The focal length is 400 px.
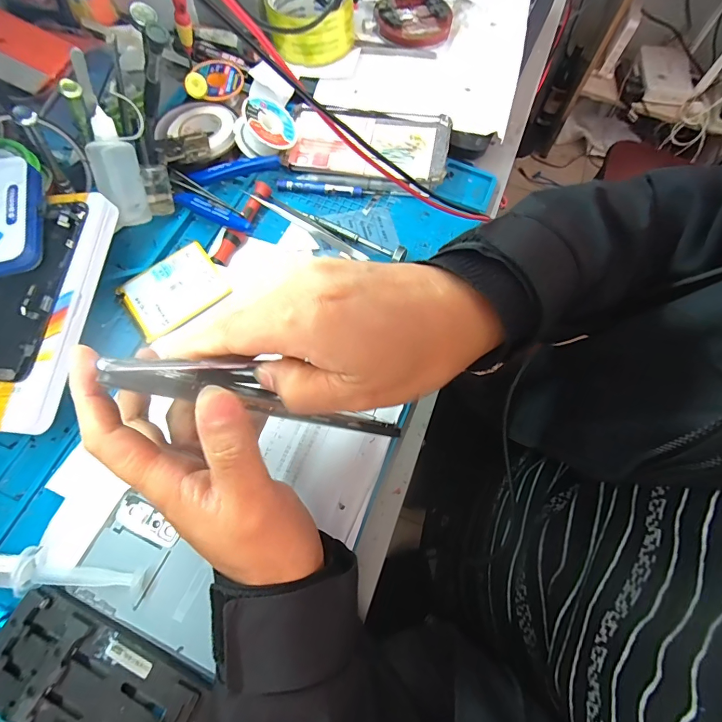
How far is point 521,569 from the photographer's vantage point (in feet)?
1.01

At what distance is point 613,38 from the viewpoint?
124.5cm

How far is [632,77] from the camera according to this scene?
4.221 ft

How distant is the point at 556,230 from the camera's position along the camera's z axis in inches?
8.98

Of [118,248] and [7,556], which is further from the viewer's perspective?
[118,248]

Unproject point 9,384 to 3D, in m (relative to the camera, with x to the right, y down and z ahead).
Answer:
(-0.241, 0.016, 0.275)

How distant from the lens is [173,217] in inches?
14.84

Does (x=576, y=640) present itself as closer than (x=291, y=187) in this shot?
Yes

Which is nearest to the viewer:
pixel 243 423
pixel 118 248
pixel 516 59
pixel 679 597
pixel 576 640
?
pixel 243 423

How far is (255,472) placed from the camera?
17.0 cm

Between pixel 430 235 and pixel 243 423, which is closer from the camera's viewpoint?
pixel 243 423

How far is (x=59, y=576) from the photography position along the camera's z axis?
258mm

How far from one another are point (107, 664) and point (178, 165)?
391mm

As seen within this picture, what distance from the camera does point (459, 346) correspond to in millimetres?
189

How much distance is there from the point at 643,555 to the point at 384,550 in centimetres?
15.7

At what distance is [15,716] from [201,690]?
99 millimetres

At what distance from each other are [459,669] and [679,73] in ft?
6.08

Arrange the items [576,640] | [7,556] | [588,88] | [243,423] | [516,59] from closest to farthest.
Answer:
[243,423]
[576,640]
[7,556]
[516,59]
[588,88]

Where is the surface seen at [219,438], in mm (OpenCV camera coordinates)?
(-59, 32, 166)

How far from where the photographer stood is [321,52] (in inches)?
16.21

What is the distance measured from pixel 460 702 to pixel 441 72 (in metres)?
0.55

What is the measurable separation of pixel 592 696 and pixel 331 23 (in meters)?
0.56

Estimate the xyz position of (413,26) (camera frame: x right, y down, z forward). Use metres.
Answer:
(0.058, -0.367, 0.439)
